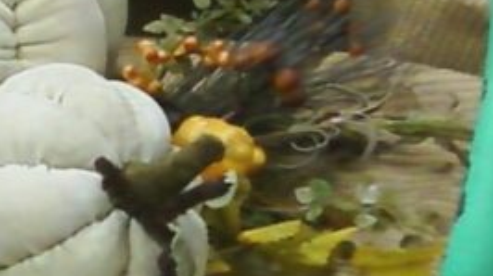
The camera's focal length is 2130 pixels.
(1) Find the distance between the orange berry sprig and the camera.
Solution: ~115.8cm.
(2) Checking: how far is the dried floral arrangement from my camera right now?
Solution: ~117.0cm.
